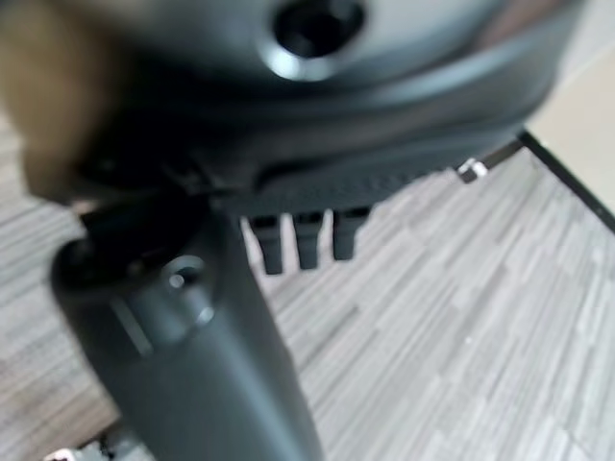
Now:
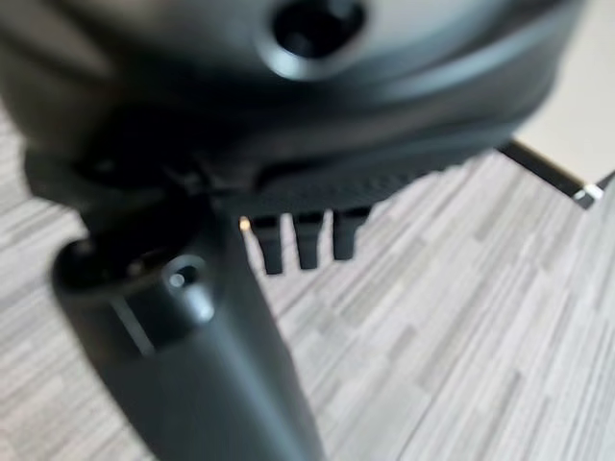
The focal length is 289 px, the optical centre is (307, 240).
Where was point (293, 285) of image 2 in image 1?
hidden
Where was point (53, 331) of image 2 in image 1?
out of view
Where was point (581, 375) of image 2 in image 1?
[403, 309]
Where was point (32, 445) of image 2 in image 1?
out of view
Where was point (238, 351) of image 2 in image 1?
on the gripper
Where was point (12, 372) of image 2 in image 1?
out of view
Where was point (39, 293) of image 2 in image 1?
out of view
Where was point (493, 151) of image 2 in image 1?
hidden
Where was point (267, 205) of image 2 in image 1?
on the gripper
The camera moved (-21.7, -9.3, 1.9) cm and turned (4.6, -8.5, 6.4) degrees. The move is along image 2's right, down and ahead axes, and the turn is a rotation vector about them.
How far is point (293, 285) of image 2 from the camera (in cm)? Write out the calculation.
In image 1: hidden, so can't triangulate
Depth ~ 54.3 cm
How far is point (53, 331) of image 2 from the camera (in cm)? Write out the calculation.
In image 1: out of view, so can't triangulate
Depth ~ 46.2 cm
